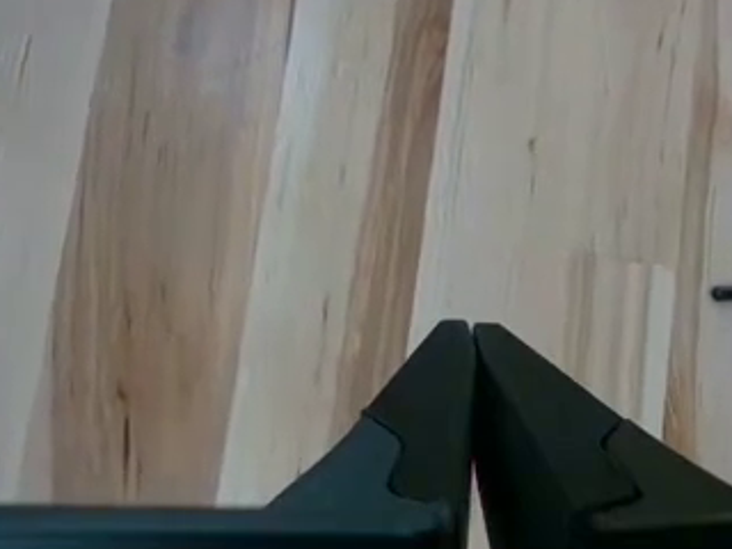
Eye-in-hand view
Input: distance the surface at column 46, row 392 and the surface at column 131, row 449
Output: 2.3 centimeters
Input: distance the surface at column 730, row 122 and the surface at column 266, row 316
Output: 16.7 centimeters
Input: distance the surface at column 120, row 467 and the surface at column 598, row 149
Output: 15.8 centimeters
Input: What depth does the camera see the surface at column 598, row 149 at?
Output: 22.1 centimeters
